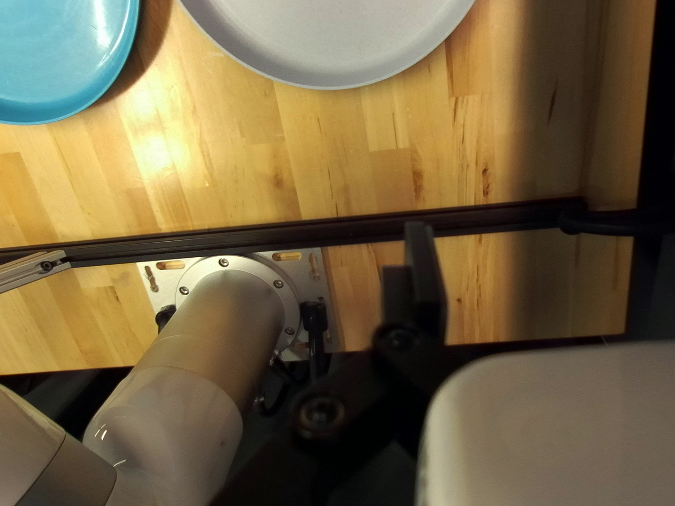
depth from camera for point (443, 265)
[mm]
~466 mm

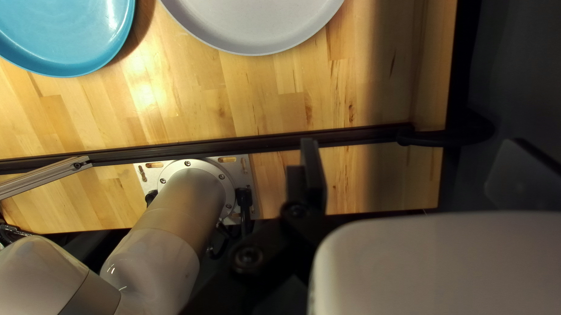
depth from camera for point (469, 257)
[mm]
~67 mm

